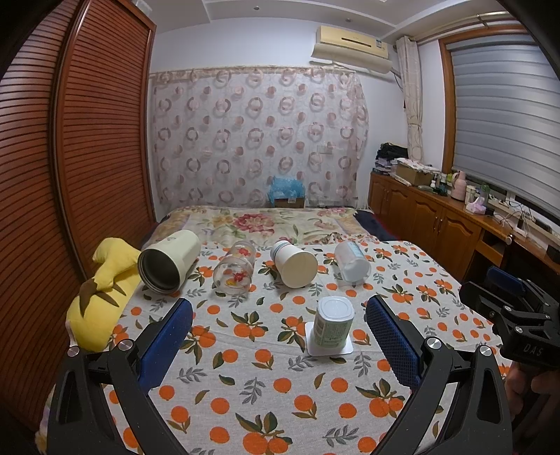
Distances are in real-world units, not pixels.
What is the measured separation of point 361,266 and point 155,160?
2.311m

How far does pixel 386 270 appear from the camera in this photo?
42.4cm

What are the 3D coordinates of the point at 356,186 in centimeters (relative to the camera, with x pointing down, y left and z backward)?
(-59.4, -88.7, -232.5)

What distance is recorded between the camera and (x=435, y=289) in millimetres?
357

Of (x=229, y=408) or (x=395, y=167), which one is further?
(x=395, y=167)

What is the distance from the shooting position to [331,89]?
1818mm

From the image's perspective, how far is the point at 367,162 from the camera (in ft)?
7.274

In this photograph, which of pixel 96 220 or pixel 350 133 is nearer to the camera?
pixel 96 220

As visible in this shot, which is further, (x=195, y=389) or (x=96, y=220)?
(x=96, y=220)

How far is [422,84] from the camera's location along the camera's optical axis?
1.482 m

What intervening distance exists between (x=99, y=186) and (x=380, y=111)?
262.6 cm

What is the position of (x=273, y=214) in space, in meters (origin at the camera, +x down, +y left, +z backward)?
(-0.167, 0.041, -1.503)

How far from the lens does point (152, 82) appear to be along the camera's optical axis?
60.43 inches

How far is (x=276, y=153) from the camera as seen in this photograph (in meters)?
2.096

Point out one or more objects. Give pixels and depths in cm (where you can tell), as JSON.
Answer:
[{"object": "clear glass", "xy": [235, 271]}, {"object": "yellow plush toy", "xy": [101, 294], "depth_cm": 40.3}, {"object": "wooden wardrobe", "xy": [70, 174]}, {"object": "white square coaster", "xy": [313, 350], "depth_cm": 25.5}, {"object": "floral blanket", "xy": [266, 224], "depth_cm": 134.0}, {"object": "clear plastic cup", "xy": [351, 261]}]

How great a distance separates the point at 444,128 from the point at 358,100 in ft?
3.163

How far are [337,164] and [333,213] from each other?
0.872 metres

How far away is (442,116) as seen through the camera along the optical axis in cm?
138.5
